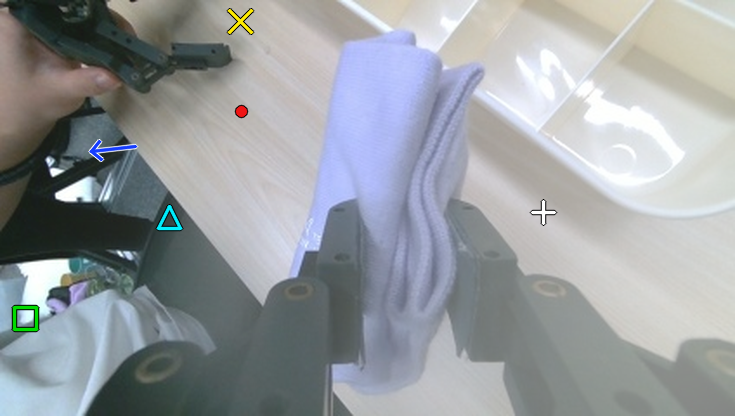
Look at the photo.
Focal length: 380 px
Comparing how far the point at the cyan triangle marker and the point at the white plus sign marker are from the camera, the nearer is the point at the white plus sign marker.
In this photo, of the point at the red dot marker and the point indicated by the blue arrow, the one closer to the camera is the point at the red dot marker.
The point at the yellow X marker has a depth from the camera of 29.1 cm.
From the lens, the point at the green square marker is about 151.9 cm away.
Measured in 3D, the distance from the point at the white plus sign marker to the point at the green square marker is 203.4 cm.
